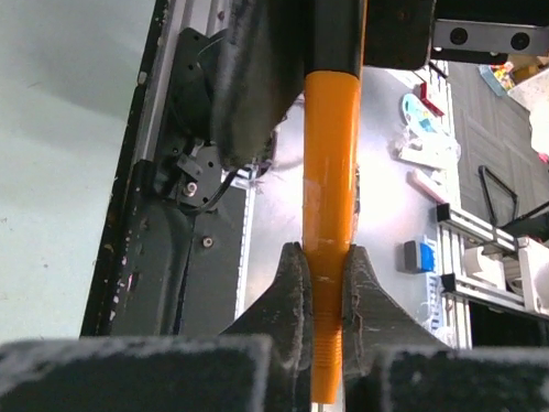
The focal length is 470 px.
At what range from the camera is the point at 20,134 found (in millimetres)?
405

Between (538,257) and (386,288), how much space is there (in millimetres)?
464

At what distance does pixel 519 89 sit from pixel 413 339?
405.9 centimetres

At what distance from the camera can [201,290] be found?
46.4 centimetres

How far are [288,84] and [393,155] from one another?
63.8 centimetres

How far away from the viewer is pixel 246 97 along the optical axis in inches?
4.29

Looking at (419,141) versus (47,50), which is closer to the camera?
(47,50)

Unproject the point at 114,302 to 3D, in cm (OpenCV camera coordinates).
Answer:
(-13.0, 8.0, 41.4)

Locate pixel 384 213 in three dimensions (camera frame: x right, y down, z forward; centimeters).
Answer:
(16.5, 1.0, 68.9)

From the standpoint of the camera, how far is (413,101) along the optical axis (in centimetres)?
81.0

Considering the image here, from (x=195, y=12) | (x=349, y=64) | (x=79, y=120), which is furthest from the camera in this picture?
(x=195, y=12)

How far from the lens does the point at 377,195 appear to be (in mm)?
689

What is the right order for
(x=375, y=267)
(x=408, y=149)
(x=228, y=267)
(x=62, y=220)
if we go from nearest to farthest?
(x=62, y=220), (x=228, y=267), (x=375, y=267), (x=408, y=149)

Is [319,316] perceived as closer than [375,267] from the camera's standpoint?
Yes

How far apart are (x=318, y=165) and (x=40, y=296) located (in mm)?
328

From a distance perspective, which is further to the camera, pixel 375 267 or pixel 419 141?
pixel 419 141

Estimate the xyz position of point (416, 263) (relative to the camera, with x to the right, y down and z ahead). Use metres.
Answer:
(0.208, 0.084, 0.672)

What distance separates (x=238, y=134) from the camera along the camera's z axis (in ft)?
0.353

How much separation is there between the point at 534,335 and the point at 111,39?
0.916m

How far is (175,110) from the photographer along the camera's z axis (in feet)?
1.590

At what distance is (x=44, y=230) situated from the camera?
0.399 metres

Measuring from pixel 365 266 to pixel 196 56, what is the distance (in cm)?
44.6

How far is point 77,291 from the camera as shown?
1.318 ft
